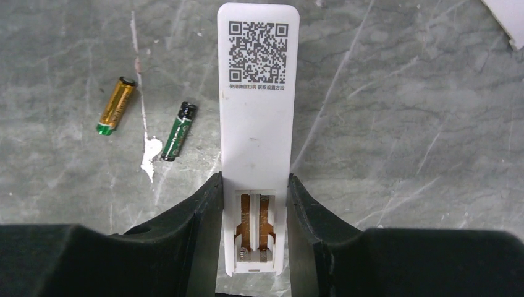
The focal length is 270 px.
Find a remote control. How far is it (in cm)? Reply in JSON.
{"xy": [256, 124], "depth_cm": 12.8}
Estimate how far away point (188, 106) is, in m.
0.174
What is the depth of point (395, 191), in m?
0.185
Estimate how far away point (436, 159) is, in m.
0.176
